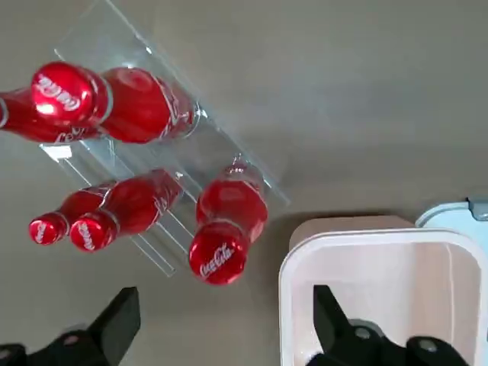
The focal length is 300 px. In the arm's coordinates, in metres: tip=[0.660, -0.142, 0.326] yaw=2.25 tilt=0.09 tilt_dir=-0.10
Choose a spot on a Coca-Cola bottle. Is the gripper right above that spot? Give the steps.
Coca-Cola bottle: pixel (48, 228)
Spot straight below the gripper: (252, 182)
Error right in the image ≈ -0.184 m
Error up in the image ≈ -0.007 m
Image right, in the arm's axes = (cos(yaw), sin(yaw)) = (cos(2.25), sin(2.25)) = (-0.628, 0.778)
Image up, in the arm's axes = (-sin(yaw), cos(yaw)) = (-0.778, -0.628)
Move = error right × image right + error up × image up = -0.184 × (-0.628, 0.778) + (-0.007) × (-0.778, -0.628) = (0.121, -0.139) m
New position = tip + move = (0.660, -0.142) + (0.121, -0.139) = (0.781, -0.281) m
Distance to move = √(0.121² + (-0.139)²) = 0.184 m
Lined up (within 0.02 m)? 0.184 ≥ 0.02, so no
